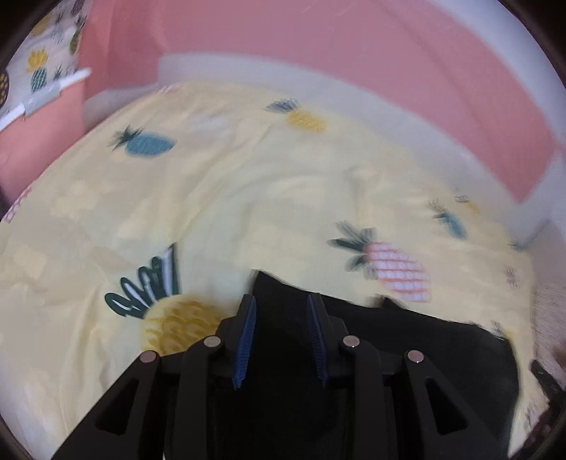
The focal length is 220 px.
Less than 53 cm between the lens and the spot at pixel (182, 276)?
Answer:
Yes
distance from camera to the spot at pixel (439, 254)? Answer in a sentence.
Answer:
The range from the camera to the spot at pixel (439, 254) is 39.3 cm.
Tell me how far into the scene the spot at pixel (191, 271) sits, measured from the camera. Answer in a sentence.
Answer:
The depth of the spot at pixel (191, 271) is 22.1 cm.
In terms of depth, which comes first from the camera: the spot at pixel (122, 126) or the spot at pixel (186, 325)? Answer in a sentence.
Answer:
In this photo, of the spot at pixel (122, 126) and the spot at pixel (186, 325), the one closer to the camera is the spot at pixel (186, 325).
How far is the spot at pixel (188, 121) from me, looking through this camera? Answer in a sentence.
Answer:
The spot at pixel (188, 121) appears at a camera distance of 41.9 cm.
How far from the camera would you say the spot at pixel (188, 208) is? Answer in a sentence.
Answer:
The image puts the spot at pixel (188, 208) at a depth of 27.2 cm.
